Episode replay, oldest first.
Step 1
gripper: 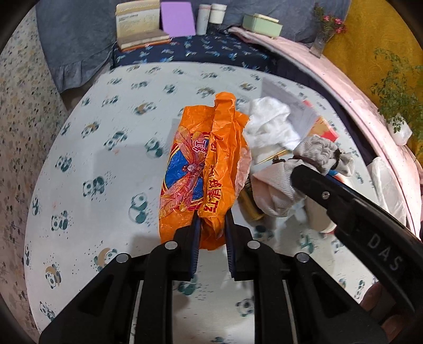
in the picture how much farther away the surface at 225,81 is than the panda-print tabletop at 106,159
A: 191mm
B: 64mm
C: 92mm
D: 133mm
D
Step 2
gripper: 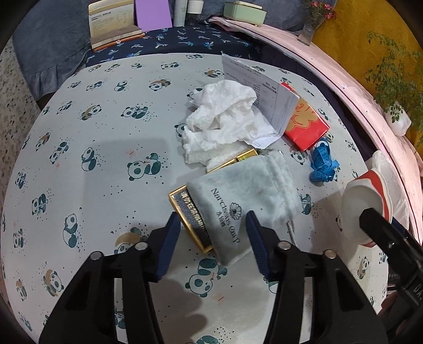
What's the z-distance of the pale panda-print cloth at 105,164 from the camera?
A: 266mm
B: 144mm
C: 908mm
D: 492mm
B
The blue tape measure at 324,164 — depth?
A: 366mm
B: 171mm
B
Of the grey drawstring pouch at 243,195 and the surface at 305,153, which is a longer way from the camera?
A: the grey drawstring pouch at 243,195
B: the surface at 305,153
B
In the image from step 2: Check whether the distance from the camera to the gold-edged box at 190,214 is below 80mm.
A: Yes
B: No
B
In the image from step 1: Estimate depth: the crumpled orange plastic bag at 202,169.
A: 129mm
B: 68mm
A
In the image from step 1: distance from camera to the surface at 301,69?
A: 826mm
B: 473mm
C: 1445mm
B
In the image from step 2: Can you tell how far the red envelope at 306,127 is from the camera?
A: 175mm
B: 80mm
A
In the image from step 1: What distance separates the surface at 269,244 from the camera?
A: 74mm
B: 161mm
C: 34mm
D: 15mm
B
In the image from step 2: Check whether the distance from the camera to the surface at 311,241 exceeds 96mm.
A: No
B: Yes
B
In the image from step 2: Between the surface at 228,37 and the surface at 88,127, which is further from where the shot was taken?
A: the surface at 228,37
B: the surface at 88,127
A
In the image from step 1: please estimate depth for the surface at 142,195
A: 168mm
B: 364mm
A
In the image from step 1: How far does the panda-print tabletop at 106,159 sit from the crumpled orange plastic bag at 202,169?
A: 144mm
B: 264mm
A
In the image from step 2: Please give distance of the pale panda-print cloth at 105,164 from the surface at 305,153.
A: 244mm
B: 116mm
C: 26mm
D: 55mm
A
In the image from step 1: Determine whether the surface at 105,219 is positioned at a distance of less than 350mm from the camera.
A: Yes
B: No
A
